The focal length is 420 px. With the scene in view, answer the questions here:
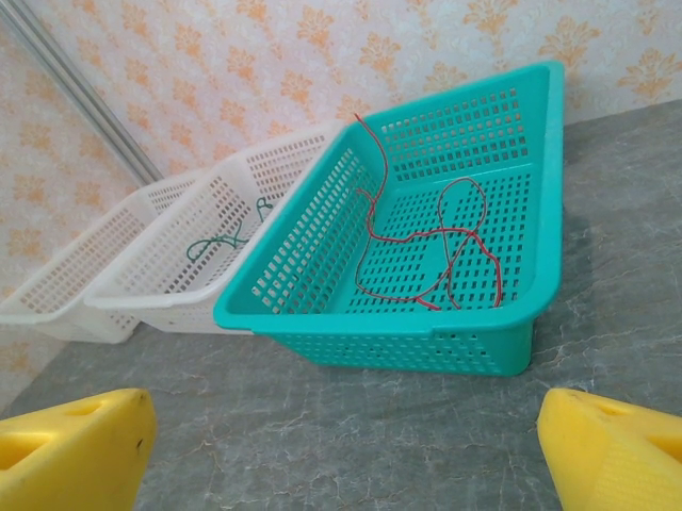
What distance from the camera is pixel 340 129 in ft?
1.860

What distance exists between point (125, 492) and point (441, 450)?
0.791 feet

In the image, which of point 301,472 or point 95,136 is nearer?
point 301,472

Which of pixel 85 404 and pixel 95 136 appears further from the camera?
pixel 95 136

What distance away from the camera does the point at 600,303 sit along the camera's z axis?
1.014 feet

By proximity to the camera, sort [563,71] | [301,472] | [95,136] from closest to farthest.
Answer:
[301,472], [563,71], [95,136]

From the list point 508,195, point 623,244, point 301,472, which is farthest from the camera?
point 508,195

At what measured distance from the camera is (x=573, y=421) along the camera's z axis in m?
0.081

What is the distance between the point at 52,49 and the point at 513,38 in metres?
0.768

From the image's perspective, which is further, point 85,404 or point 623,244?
point 623,244

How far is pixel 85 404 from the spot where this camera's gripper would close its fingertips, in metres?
0.054

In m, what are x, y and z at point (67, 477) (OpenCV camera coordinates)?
(-0.045, 0.037, 0.067)

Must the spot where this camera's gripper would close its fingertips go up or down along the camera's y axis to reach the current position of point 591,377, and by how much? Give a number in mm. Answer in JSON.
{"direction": "down", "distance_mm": 47}

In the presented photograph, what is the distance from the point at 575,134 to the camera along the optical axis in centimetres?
49.0

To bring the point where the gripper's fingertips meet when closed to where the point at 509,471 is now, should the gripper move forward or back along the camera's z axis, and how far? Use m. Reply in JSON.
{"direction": "forward", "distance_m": 0.159}

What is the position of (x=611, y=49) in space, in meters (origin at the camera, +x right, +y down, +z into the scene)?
(0.290, -0.221, 0.449)

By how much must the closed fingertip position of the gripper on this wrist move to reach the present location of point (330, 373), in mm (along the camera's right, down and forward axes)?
(-13, 75, 284)

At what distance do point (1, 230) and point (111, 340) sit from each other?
0.288 meters

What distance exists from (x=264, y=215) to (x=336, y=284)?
0.304m

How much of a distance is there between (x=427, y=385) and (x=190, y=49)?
2.011 feet

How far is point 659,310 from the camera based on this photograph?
0.937ft

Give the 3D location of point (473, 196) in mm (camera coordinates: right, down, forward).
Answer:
(148, -64, 479)

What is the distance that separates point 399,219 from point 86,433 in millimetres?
459

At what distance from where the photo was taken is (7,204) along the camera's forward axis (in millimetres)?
683

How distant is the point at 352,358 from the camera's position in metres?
0.341

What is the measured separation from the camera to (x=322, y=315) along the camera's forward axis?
0.274 m

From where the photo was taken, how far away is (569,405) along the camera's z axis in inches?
3.25
